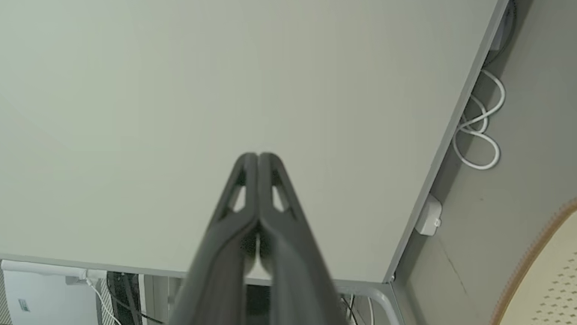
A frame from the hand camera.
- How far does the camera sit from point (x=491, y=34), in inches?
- The range from the camera to point (x=491, y=34) is 27.1 inches.
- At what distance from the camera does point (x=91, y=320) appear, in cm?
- Point (x=91, y=320) has a depth from the camera of 106.7 centimeters.
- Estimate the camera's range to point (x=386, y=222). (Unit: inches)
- Seen from the camera, point (x=386, y=222) lies at a depth of 36.2 inches.
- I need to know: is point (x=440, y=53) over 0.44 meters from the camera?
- yes
